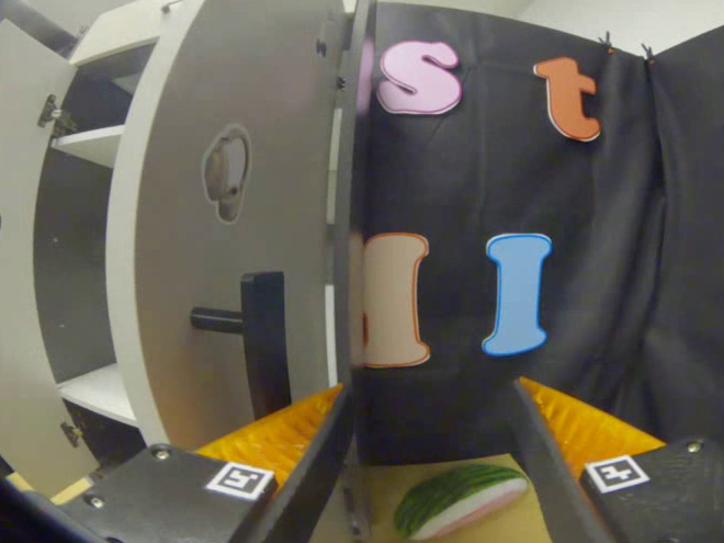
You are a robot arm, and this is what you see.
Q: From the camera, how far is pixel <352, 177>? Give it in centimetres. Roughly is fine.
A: 34 cm
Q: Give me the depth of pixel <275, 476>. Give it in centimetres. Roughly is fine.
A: 8 cm
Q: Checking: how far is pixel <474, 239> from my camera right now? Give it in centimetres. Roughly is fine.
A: 72 cm
